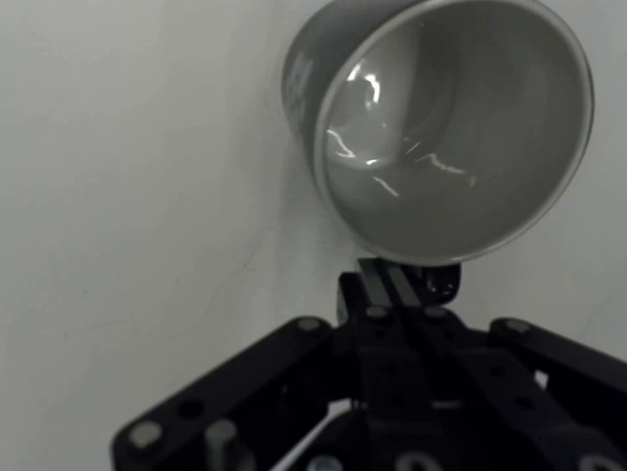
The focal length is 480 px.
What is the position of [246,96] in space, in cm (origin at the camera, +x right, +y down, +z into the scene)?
(-3.2, -6.5, 22.4)

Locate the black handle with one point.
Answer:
(447,284)

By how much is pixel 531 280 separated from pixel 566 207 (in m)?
0.05

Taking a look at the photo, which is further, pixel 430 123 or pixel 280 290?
pixel 280 290

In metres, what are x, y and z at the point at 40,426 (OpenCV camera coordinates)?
(-0.172, 0.120, 0.295)

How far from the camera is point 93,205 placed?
0.24 metres

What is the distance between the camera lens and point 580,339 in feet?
1.05

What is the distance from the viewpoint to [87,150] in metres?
0.22

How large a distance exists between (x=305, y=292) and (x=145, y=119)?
127 mm

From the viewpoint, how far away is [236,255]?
10.27 inches

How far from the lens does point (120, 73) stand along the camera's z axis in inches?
8.32

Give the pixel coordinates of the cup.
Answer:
(484, 150)

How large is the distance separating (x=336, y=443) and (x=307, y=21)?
18.2 centimetres

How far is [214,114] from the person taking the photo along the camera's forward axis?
225 mm

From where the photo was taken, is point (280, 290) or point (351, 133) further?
point (280, 290)

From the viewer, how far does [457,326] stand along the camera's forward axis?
5.01 inches

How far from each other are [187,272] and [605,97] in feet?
0.77

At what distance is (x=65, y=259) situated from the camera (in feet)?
0.81
